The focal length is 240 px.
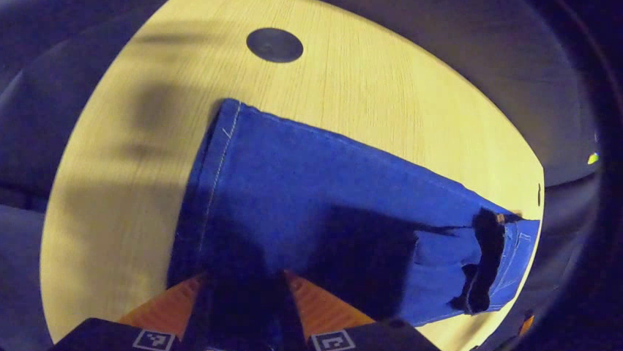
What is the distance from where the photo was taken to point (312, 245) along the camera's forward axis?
0.16m

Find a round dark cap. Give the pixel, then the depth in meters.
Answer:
[274,45], 0.190 meters

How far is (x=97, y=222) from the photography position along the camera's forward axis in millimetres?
114

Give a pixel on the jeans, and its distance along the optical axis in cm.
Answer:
(322, 204), 17.2 cm

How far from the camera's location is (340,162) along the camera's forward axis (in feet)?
0.61

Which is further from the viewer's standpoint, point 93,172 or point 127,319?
point 93,172

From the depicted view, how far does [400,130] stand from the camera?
0.742 feet

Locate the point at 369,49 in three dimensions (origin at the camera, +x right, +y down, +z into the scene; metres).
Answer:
(0.076, -0.159, 0.228)

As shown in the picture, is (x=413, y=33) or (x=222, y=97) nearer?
(x=222, y=97)

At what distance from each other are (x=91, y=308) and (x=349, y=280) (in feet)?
0.70

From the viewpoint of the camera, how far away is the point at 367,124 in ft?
0.69

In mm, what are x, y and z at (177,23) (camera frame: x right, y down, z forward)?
(-121, -178, 159)

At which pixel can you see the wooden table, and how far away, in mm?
[367, 79], 220 mm

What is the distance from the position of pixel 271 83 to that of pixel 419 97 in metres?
0.18

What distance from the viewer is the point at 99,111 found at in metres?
0.12

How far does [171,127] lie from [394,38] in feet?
0.96

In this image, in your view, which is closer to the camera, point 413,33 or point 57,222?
point 57,222

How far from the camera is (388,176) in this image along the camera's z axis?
198 millimetres

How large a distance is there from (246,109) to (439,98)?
9.73 inches

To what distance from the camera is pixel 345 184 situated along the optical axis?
0.598 ft
